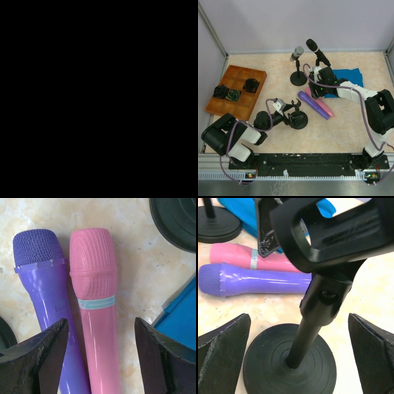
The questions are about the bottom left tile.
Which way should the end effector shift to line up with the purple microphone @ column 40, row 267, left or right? left
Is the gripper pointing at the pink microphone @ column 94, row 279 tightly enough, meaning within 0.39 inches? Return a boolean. False
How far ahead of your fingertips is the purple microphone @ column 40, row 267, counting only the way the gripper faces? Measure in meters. 0.035
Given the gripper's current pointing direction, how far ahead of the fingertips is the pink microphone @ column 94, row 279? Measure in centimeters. 2.9
